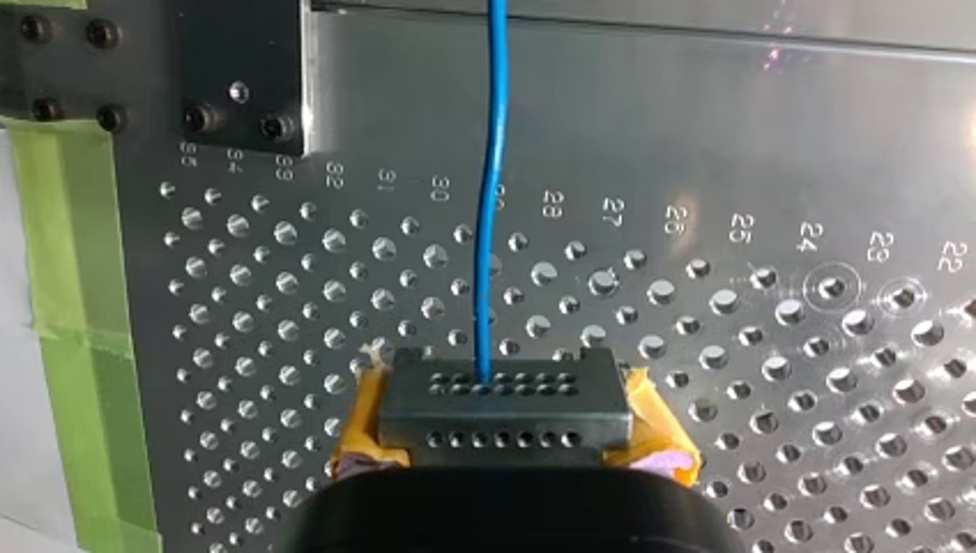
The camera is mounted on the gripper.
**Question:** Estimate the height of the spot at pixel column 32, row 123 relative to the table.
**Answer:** It's 0.0 cm up.

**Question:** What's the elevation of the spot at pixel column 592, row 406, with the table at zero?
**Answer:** Its height is 12.5 cm.

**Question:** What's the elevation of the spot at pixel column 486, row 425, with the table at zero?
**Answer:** Its height is 13.2 cm.

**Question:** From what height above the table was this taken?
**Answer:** The camera is at 22.6 cm.

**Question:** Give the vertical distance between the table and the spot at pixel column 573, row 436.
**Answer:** Its height is 12.8 cm.

